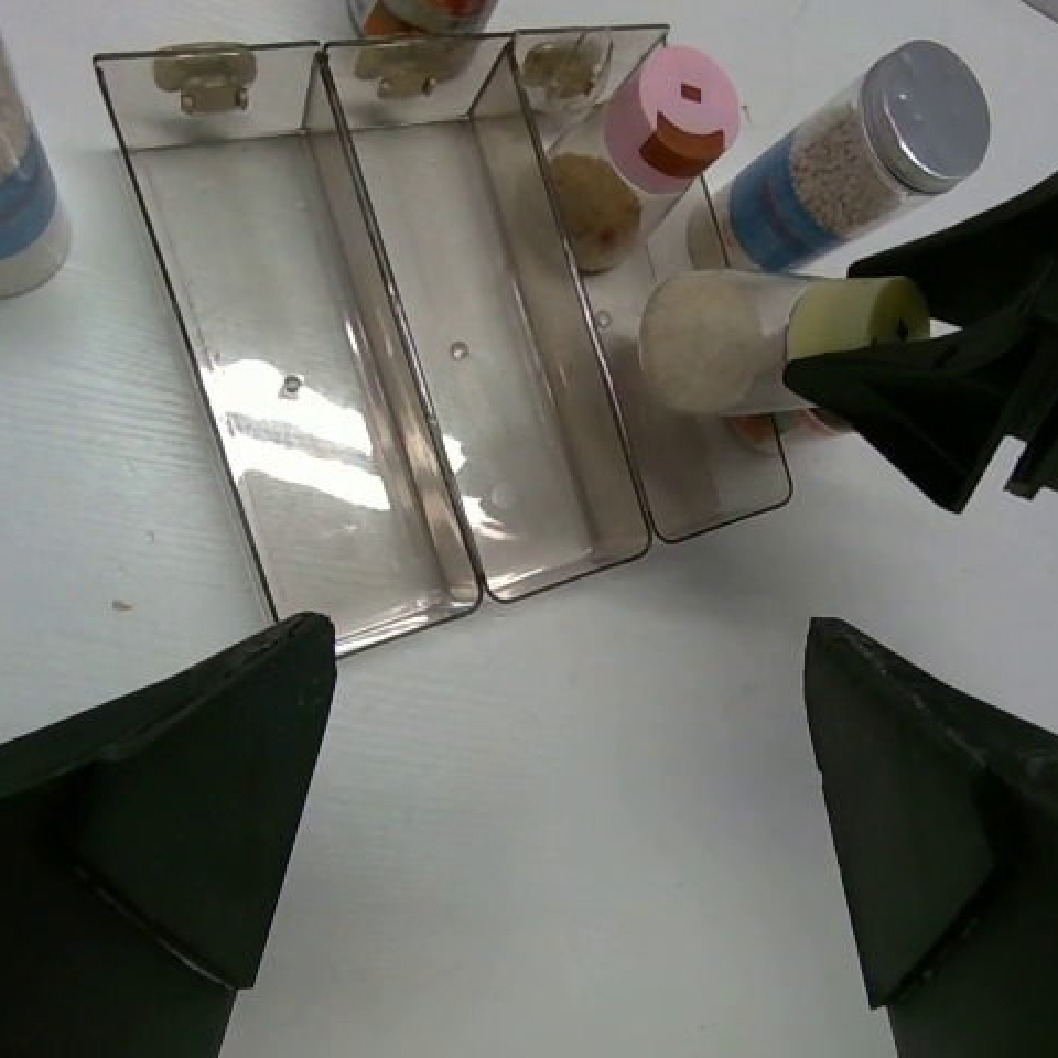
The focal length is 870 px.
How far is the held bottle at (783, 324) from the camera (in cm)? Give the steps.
Physical span ≈ 5.2 cm
Edges: (783, 276), (783, 411)
Apparent span = 411 − 276 = 135 px
Depth = focal length × physical span ÷ apparent span = 870 × 5.2 ÷ 135 = 33.5 cm
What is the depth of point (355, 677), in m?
0.377
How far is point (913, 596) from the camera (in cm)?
51.0
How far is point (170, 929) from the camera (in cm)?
9.4
